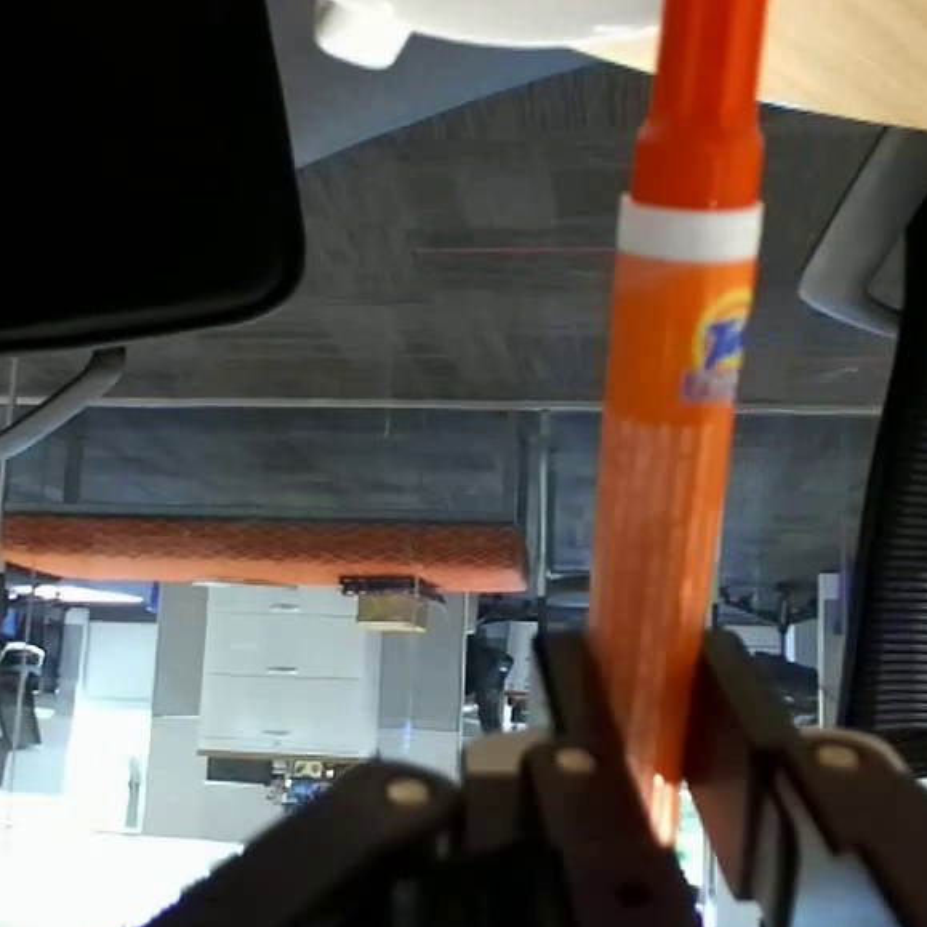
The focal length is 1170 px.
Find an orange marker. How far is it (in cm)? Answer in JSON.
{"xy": [690, 204], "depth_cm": 12.9}
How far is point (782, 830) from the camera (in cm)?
12.3
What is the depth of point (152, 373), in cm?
305.6
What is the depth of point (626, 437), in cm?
14.2
